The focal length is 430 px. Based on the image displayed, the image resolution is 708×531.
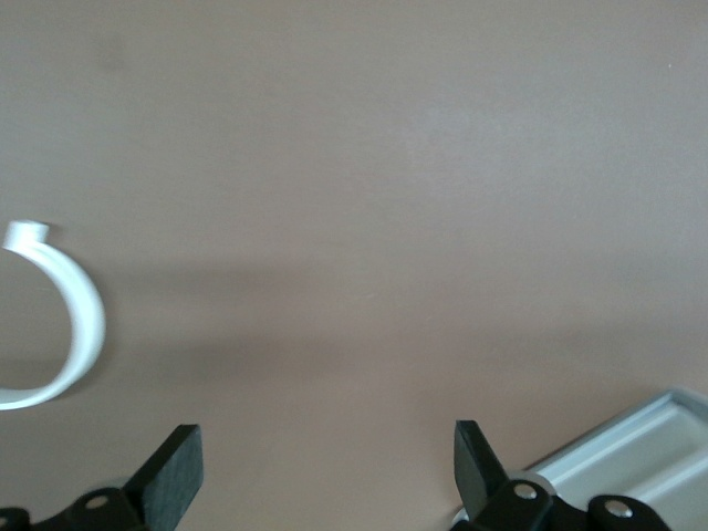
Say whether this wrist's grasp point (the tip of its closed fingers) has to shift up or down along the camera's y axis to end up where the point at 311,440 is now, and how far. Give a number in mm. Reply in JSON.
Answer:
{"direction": "down", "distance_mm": 115}

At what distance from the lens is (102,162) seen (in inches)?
15.25

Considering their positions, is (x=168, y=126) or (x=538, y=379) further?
(x=538, y=379)

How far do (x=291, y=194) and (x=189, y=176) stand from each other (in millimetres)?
95

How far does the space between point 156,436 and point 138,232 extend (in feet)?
0.68

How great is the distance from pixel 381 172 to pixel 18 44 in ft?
1.09

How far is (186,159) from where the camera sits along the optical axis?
39.2 cm

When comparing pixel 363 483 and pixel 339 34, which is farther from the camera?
pixel 363 483

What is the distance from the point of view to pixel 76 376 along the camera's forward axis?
415 millimetres

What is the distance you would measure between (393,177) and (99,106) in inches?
10.71

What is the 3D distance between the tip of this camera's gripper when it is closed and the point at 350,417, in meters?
0.29

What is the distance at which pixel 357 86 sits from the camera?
0.39 meters

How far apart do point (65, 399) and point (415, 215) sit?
0.39 metres

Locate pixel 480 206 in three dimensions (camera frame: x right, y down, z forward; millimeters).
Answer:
(119, -62, 415)

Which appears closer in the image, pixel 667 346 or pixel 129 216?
pixel 129 216

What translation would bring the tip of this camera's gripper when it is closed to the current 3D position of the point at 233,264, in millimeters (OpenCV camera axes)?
(-108, -67, 246)

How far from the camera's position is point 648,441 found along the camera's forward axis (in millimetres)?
429

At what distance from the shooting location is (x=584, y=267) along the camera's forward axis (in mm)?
430

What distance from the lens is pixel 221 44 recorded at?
1.237ft

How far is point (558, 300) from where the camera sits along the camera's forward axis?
43.4 cm

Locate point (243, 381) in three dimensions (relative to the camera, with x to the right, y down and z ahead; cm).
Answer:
(-11.4, 11.1, 43.0)

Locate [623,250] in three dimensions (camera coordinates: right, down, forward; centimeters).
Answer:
(26.8, -2.0, 42.9)

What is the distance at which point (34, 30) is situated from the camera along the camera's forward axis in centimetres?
36.6

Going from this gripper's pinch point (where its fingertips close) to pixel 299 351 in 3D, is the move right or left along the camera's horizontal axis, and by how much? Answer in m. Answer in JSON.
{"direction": "left", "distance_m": 0.048}

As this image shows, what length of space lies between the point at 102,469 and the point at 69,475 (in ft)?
0.11
